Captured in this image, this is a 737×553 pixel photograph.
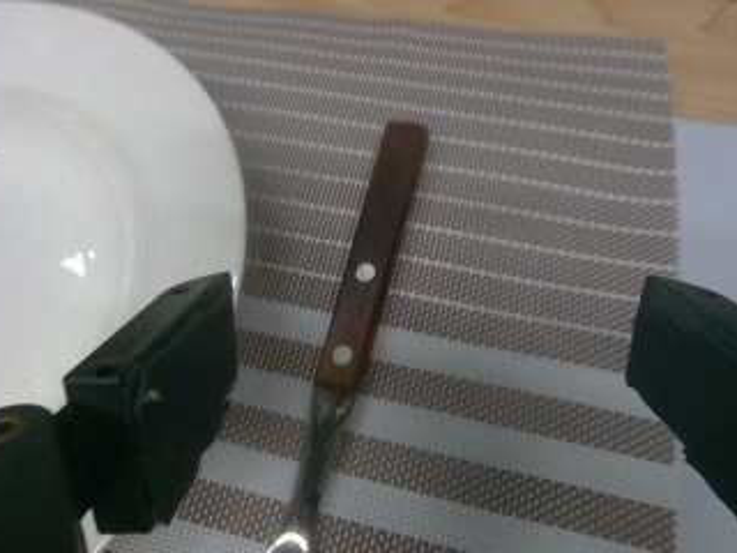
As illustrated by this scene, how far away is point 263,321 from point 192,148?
5.7 cm

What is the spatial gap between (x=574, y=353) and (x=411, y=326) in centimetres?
5.0

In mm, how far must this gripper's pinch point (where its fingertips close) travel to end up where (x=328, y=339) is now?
44

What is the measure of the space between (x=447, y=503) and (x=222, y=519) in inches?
2.46

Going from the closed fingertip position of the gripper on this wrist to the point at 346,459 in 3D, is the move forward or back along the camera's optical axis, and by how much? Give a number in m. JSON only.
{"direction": "forward", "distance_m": 0.030}

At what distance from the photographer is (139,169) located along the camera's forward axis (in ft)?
0.512

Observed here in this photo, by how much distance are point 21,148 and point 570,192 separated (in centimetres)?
19.3

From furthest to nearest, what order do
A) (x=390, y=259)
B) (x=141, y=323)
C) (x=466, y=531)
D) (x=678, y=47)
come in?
(x=678, y=47) → (x=390, y=259) → (x=466, y=531) → (x=141, y=323)

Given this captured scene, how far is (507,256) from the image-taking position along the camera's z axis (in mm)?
165

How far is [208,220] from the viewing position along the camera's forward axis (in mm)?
139

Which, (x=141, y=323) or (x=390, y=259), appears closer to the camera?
(x=141, y=323)

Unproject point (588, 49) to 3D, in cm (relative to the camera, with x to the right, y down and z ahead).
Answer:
(9.2, -9.5, 20.6)

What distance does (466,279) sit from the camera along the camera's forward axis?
0.162m

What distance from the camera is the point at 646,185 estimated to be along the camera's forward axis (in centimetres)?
17.2

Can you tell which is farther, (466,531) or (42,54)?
(42,54)

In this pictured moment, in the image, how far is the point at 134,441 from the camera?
0.212ft

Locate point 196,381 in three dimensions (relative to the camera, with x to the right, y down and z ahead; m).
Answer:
(-0.027, 0.016, 0.079)

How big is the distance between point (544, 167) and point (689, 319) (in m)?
0.111

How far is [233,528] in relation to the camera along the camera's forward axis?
137 mm

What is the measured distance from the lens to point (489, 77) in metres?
0.200

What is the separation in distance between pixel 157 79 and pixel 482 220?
0.115 meters

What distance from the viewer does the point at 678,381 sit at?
8.1 cm

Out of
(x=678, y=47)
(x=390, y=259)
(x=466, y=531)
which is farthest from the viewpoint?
(x=678, y=47)

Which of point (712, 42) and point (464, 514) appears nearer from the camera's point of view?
point (464, 514)

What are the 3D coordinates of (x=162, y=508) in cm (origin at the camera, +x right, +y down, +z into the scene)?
(-2.9, 3.3, 7.1)

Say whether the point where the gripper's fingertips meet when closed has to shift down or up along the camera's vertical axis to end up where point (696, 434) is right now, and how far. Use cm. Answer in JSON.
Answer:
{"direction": "down", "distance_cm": 1.7}

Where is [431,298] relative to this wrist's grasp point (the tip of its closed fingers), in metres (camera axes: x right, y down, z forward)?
(0.009, -0.002, 0.048)
